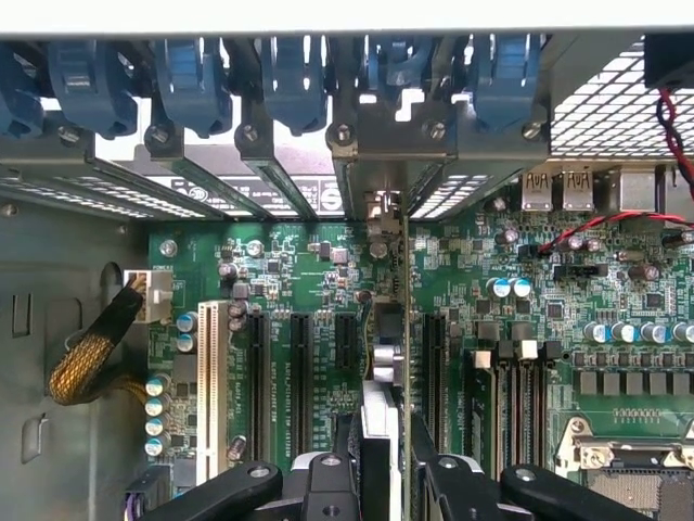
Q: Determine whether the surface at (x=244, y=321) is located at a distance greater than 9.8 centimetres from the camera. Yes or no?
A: Yes
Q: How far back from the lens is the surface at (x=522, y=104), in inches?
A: Approx. 3.2 inches
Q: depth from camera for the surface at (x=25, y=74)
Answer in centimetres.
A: Approx. 8.6 centimetres
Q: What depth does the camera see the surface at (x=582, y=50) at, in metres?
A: Approx. 0.084 metres
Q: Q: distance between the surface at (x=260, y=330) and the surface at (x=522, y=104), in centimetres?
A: Approx. 14.8 centimetres
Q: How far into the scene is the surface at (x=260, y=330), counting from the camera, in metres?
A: Approx. 0.195 metres
